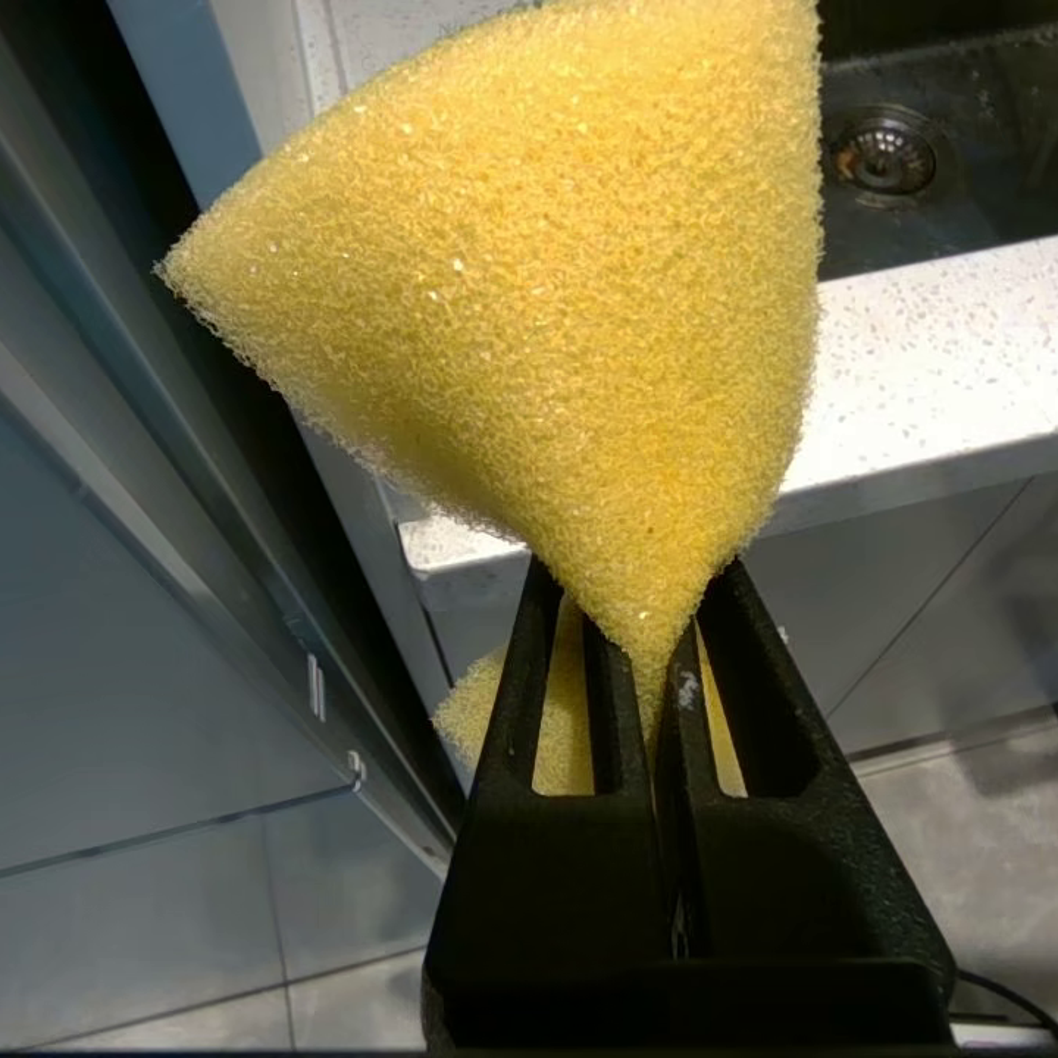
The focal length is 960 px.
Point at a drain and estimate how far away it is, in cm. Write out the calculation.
Position in the image: (885, 149)
Edge pixels: (843, 125), (932, 184)
Span in the image = sqrt((932 - 843)**2 + (184 - 125)**2) = 107 px
Real span ~ 9.0 cm
Distance from the camera = focal length * real span / span in the image = 960 * 9.0 / 107 = 80.7 cm
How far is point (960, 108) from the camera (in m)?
0.80
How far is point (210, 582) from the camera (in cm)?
26.0
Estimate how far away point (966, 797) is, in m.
1.01
